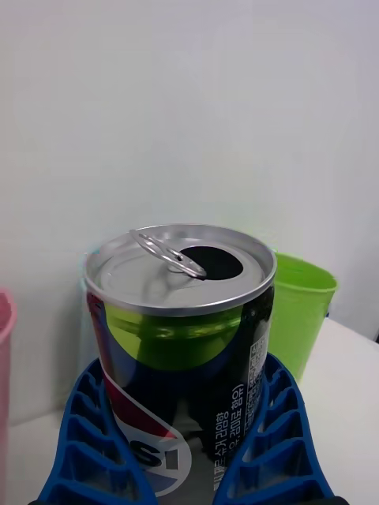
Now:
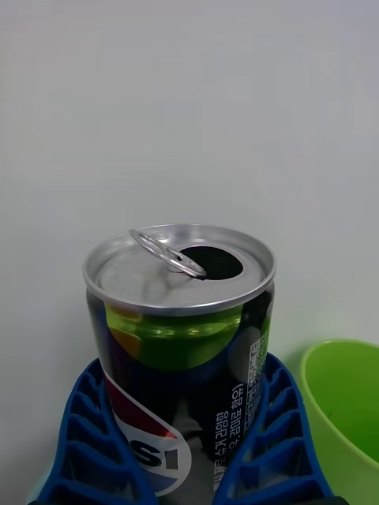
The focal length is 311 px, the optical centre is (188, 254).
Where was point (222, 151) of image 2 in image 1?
[185, 105]
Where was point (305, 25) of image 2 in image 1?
[223, 51]
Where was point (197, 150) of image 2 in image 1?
[173, 102]
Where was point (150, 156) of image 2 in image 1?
[152, 101]
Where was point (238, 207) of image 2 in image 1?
[193, 139]
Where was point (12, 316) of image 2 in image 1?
[82, 171]
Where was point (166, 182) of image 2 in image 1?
[158, 116]
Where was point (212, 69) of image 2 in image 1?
[181, 64]
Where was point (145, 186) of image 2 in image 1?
[149, 116]
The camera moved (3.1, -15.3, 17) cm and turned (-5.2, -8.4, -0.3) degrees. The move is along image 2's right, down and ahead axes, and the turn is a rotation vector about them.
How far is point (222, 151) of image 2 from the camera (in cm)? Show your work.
In image 1: (185, 105)
Lens distortion: small
Corrected for the turn = (185, 105) rotated by (5.2, 8.4, 0.3) degrees = (233, 67)
Disparity in y = 67 - 151 = -84 px
Pixels from centre = 67 - 254 = -187 px
Depth = (focal length · move down - pixels from centre · move ahead) / disparity = (311 · (-15.3) - (-187) · 17) / (-84) = (-4758.3 - (-3179)) / (-84) = -1579.3 / (-84) = 18.8 cm
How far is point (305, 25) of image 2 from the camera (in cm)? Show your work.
In image 1: (223, 51)
Lens distortion: small
Corrected for the turn = (223, 51) rotated by (5.2, 8.4, 0.3) degrees = (276, 1)
Disparity in x = 276 - 305 = -29 px
Pixels from centre = 276 - 188 = 88 px
Depth = (focal length · move right - pixels from centre · move ahead) / disparity = (311 · 3.1 - 88 · 17) / (-29) = (964.1 - 1496) / (-29) = -531.9 / (-29) = 18.3 cm
